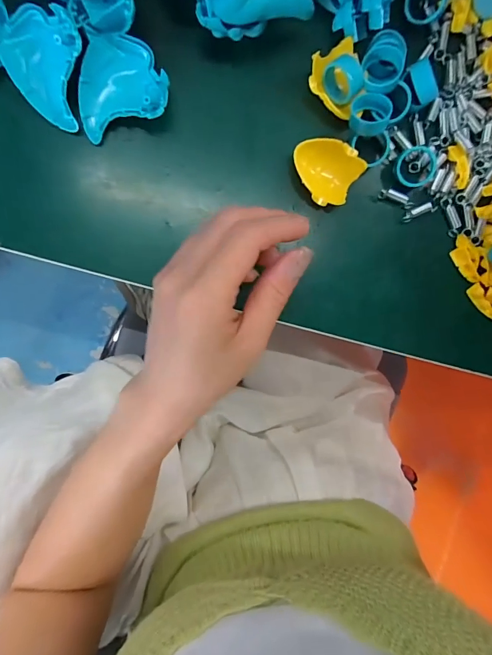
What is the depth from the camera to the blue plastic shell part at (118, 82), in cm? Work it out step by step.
Opposite edges: (98, 34), (98, 145)
Physical span across the view ≈ 6.7 cm
Apparent span = 145 − 34 = 111 px
Focal length ≈ 380 px
Depth = focal length × physical span ÷ apparent span = 380 × 6.7 ÷ 111 = 22.9 cm
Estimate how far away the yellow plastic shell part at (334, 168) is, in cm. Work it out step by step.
Opposite edges: (294, 166), (367, 166)
Physical span across the view ≈ 4.8 cm
Apparent span = 367 − 294 = 73 px
Depth = focal length × physical span ÷ apparent span = 380 × 4.8 ÷ 73 = 25.0 cm
